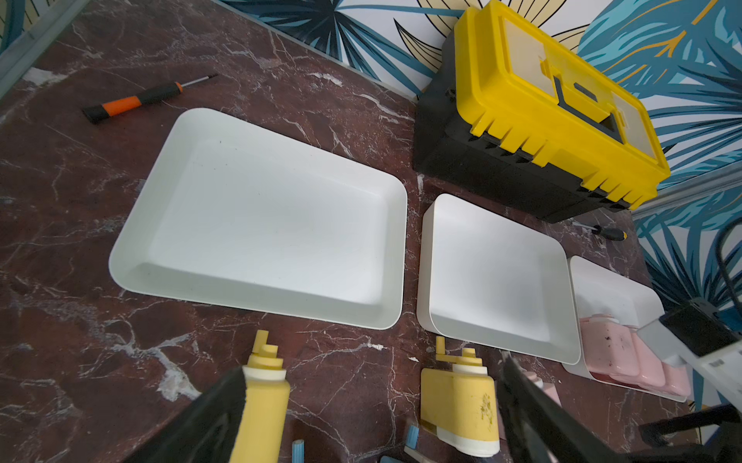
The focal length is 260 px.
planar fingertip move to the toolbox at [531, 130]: 192 millimeters to the right, 48 millimeters up
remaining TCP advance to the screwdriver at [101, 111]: 227 millimeters
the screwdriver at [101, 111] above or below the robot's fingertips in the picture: above
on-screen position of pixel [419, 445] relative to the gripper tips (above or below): below
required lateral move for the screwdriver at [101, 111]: left
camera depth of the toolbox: 309 millimeters
